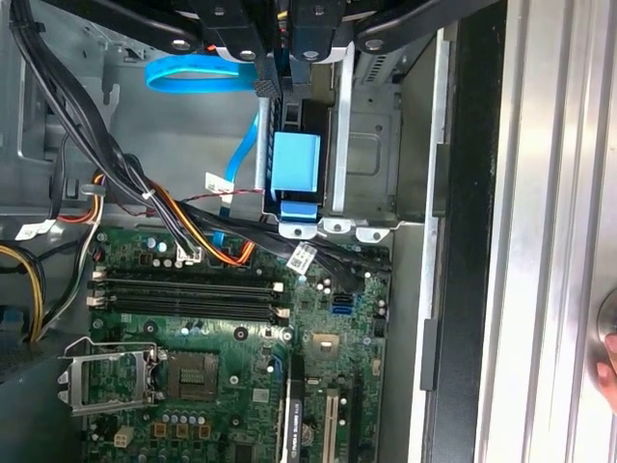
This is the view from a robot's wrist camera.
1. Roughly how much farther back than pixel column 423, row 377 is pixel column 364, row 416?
15.7 cm
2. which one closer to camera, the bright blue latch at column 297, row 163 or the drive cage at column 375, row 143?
the bright blue latch
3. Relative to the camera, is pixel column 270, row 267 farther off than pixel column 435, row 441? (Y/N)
Y
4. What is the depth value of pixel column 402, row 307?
27.4 cm
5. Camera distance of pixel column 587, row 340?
34.9 cm
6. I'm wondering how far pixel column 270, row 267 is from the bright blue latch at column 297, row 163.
15.7 cm
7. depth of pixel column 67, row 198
26.5 cm
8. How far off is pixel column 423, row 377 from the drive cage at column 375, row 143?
21.7 cm
